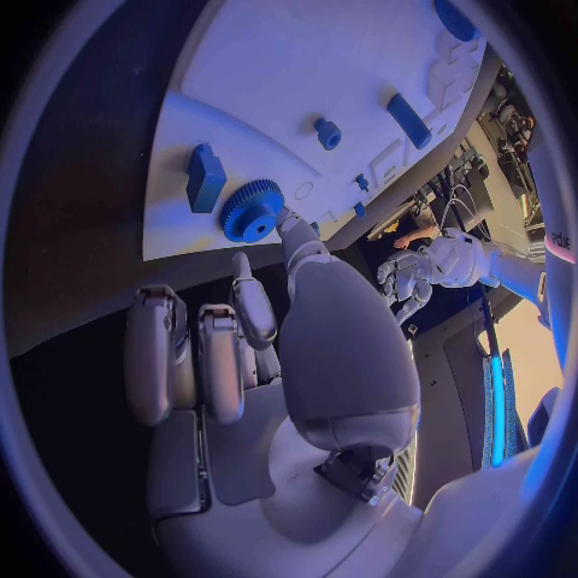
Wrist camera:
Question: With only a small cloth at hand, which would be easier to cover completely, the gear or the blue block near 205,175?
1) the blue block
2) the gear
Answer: 1

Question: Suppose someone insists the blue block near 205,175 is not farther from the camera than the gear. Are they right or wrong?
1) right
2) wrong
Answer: 1

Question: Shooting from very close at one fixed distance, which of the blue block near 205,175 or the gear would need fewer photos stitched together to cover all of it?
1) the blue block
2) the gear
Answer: 1

